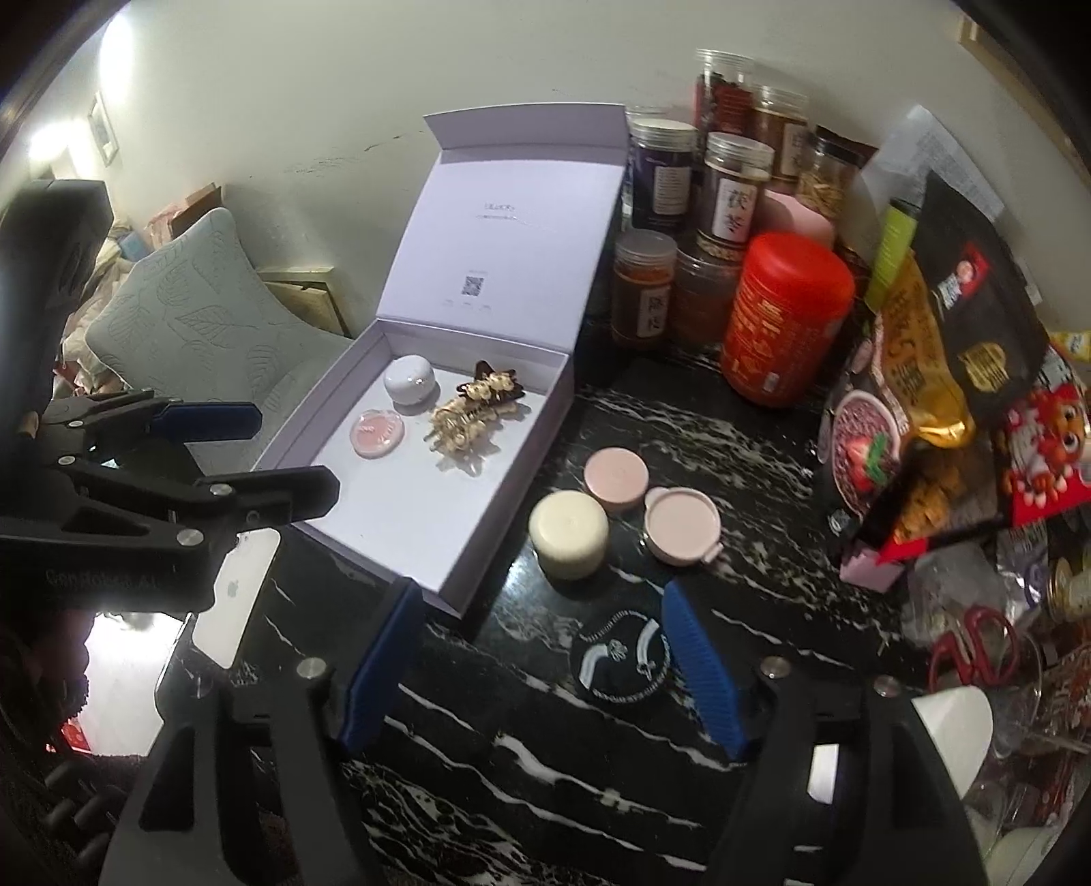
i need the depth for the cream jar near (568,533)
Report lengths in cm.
I'd say 27.3cm.
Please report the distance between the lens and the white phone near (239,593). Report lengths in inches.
Looks like 12.1in.
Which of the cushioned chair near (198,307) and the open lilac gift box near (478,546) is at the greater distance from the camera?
The cushioned chair is further.
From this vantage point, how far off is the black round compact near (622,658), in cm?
About 24.2cm from the camera.
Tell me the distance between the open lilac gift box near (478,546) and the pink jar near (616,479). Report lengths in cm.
Around 11.8cm, point to point.
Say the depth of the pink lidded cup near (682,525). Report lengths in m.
0.299m or so.
